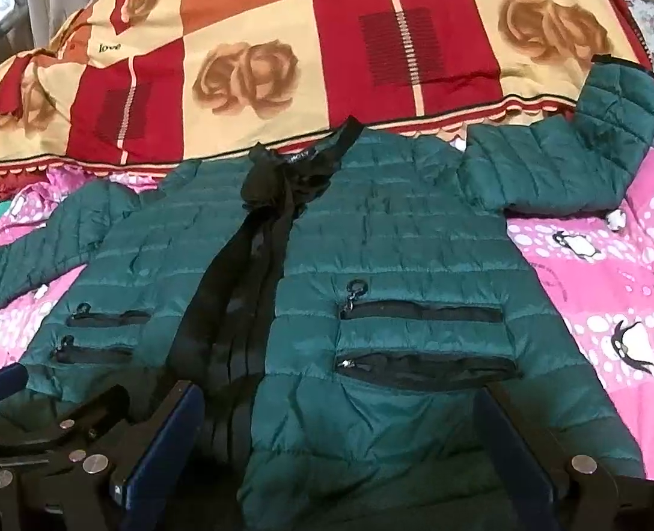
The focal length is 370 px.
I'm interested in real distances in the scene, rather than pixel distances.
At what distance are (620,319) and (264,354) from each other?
0.28 metres

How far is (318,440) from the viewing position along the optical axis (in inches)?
7.47

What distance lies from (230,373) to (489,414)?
0.574 feet

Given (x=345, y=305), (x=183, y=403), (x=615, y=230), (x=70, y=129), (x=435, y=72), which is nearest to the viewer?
(x=183, y=403)

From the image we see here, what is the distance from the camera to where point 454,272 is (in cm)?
27.3

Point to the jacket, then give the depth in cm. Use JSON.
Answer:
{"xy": [389, 245], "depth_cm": 30.6}

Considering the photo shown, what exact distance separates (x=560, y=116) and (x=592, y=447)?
1.495ft

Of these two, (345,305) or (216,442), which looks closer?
(216,442)

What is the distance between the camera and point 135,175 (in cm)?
64.1

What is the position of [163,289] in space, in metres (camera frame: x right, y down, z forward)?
(-0.141, 0.019, 0.298)

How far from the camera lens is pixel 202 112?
23.89 inches

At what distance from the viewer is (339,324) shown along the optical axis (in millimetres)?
246

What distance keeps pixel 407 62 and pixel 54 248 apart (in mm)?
597

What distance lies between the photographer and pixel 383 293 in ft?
0.86

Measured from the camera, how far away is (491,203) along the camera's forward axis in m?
0.35

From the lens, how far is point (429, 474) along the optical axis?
157 millimetres

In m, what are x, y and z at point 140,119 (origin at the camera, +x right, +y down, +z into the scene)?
(-0.369, -0.293, 0.629)

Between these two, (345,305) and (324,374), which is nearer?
(324,374)
